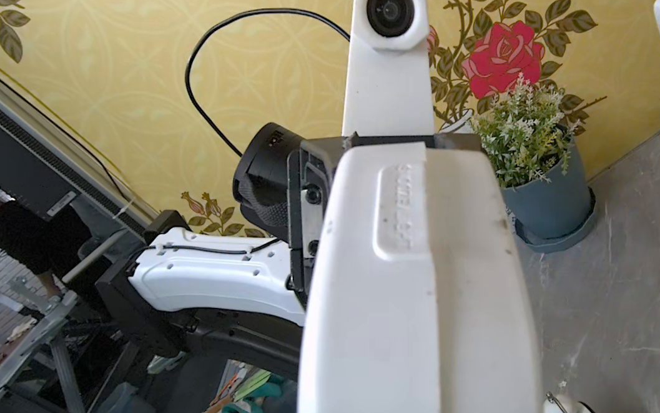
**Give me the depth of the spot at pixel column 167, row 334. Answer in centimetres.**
Looks like 41.1 centimetres.

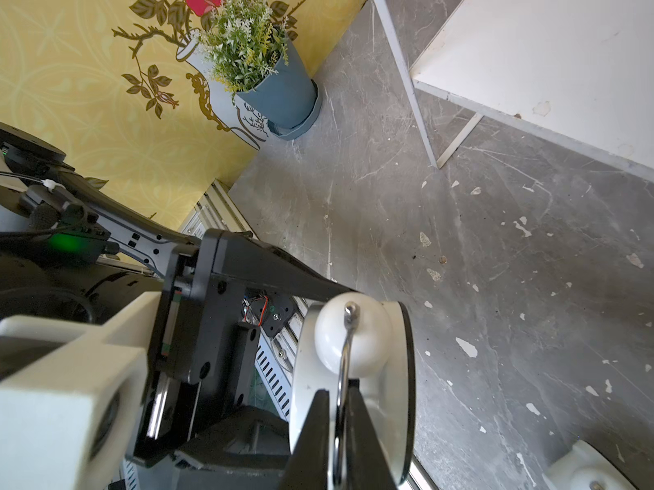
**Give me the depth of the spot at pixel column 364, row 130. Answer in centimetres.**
Looks like 49.8 centimetres.

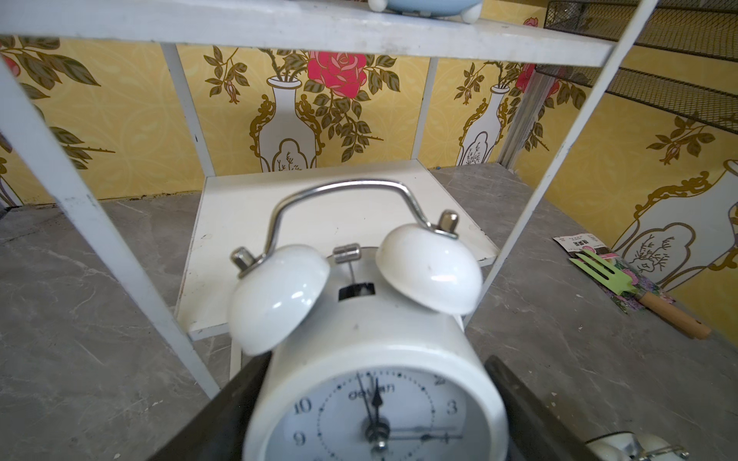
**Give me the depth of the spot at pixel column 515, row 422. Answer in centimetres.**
Looks like 7.1 centimetres.

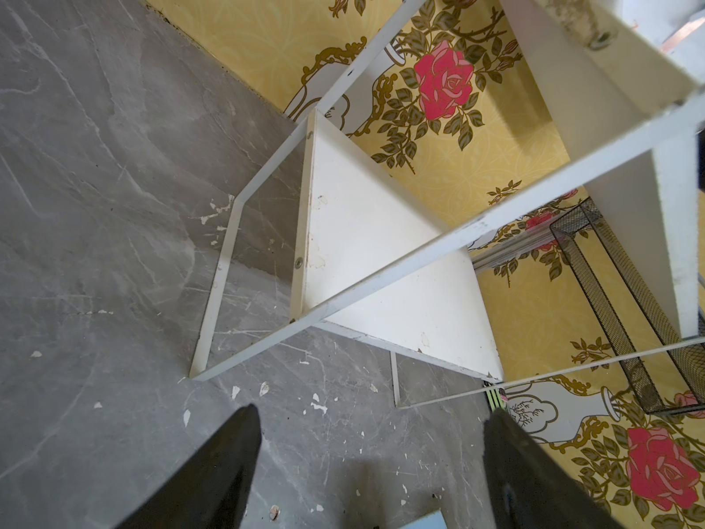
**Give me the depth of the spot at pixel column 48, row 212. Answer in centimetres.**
Looks like 24.3 centimetres.

